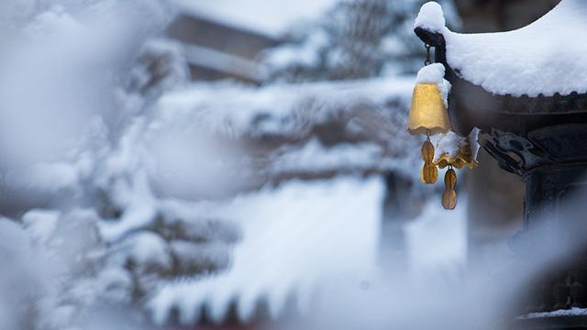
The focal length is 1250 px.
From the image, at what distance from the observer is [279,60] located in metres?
19.2

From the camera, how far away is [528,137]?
17.8 ft

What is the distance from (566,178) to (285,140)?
29.5 feet

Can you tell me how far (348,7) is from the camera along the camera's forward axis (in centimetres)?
1800

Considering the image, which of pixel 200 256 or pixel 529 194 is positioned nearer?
pixel 529 194

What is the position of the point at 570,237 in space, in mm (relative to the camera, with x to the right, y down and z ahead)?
(1175, 310, 5328)

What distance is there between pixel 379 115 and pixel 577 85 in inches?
348

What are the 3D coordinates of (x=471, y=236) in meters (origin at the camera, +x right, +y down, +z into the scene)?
(1.95, 0.78, 13.70)

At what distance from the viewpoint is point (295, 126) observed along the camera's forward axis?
14.4 m

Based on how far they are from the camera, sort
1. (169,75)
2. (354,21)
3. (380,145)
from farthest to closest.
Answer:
(354,21) → (380,145) → (169,75)

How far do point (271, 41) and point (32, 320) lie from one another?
15348 mm

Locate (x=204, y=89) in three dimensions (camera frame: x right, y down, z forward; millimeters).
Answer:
(-1089, -931, 15430)

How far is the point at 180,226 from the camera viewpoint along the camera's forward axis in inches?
438

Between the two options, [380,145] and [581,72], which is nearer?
[581,72]

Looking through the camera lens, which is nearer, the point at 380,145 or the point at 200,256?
the point at 200,256

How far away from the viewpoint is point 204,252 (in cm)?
1167

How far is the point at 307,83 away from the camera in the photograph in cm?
1584

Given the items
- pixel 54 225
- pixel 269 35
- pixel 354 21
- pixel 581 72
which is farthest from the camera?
pixel 269 35

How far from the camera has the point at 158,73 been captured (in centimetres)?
1115

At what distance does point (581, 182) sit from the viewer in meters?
5.38

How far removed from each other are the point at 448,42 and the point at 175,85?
245 inches

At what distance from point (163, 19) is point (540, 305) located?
5.40 m

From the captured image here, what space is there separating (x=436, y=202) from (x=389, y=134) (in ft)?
3.10
